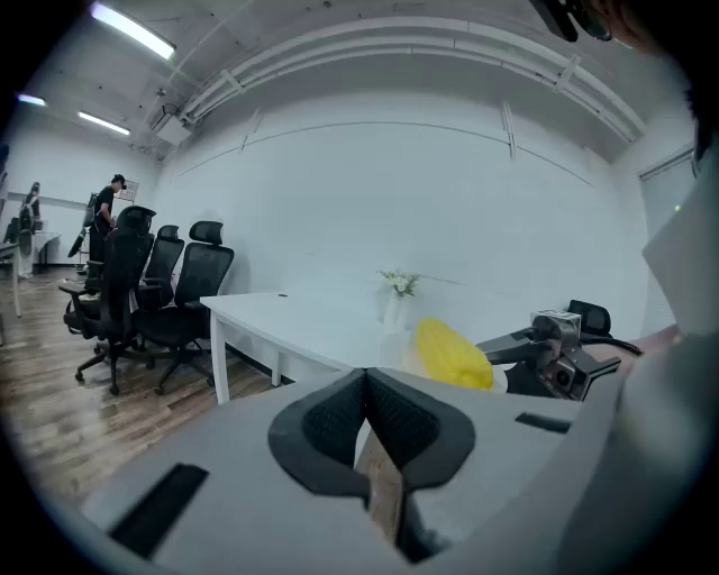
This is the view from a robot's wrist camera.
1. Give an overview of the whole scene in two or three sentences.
The view is of a bright room with white walls, a wood-look floor and strip lights on the ceiling. A white table stands by the wall with white flowers near it, a yellow object and a dark mechanical device are toward the right, and several black office chairs are on the left. A person in dark clothes and a cap stands in the background at the far left.
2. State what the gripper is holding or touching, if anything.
Nothing clearly visible
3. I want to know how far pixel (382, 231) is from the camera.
104.1 centimeters
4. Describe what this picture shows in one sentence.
A fisheye view from a gripper shows a white-walled room with a white table, black office chairs, a yellow object and a person standing in the background.
